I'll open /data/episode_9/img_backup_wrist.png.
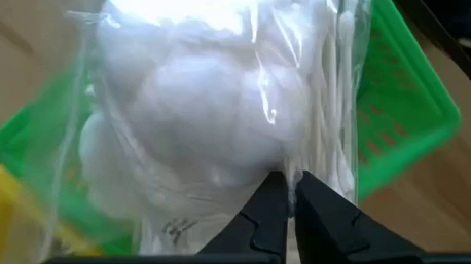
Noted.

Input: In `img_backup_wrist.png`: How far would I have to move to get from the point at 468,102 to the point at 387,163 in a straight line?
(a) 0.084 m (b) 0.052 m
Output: a
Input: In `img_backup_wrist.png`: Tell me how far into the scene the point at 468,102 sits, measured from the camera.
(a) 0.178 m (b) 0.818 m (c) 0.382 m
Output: a
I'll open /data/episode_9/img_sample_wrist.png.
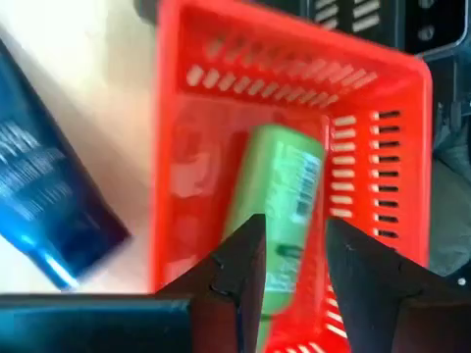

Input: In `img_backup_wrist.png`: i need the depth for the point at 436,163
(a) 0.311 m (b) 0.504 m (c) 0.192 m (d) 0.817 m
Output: c
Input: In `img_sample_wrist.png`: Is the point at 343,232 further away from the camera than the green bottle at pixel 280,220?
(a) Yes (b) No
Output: b
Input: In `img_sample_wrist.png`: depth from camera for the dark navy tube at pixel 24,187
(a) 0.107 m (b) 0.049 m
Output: a
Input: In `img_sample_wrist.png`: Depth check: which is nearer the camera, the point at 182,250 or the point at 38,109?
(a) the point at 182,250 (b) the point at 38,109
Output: b
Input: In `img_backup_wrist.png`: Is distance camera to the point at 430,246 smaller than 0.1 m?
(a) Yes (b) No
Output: b
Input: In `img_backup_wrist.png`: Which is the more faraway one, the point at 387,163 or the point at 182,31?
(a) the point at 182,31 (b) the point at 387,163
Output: b
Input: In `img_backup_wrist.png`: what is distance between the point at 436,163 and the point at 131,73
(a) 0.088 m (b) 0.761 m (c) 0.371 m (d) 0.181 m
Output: d
